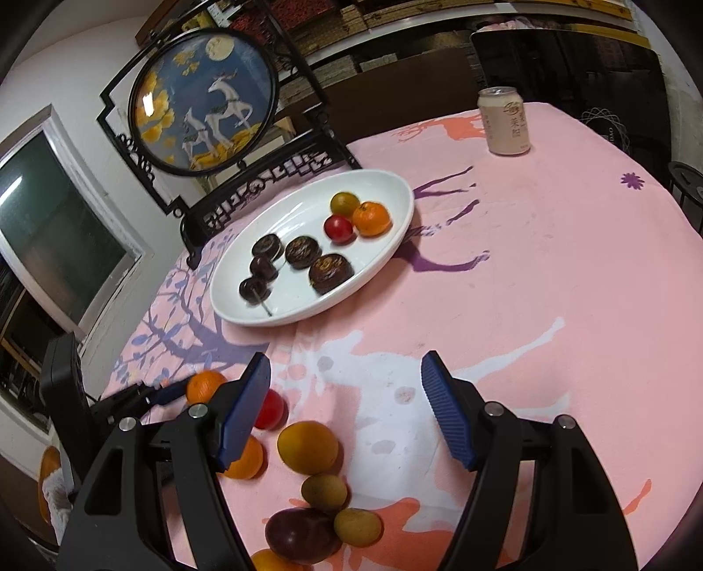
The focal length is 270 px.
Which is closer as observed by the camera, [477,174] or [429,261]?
[429,261]

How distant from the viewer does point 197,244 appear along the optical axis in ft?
1.696

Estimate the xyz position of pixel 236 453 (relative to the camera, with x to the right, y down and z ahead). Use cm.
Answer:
(-3.7, 5.5, 7.1)

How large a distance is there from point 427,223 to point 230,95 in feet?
1.365

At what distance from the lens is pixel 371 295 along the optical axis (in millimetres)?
230

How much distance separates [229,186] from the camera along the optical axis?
474mm

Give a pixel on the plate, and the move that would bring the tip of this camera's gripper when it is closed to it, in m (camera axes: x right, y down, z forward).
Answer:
[396, 193], offset (0.052, -0.139, 0.153)

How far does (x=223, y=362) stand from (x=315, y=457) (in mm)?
166

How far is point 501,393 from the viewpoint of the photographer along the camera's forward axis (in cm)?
13.0

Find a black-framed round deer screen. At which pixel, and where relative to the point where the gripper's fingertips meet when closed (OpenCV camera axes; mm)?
(204, 101), offset (-260, -373, 225)

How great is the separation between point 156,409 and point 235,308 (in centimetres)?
17.6

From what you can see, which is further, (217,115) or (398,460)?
(217,115)

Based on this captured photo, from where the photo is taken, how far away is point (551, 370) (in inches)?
4.80

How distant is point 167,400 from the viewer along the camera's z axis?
0.193 m

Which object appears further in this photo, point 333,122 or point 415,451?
point 333,122

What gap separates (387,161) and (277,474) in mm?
440

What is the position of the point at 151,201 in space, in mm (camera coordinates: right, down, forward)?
(-1033, -447, 1097)

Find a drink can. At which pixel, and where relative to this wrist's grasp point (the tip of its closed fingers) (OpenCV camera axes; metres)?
(504, 121), offset (0.195, -0.243, 0.119)

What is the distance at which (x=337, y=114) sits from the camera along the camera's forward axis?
3.287 ft

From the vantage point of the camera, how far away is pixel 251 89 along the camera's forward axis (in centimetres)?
36.6
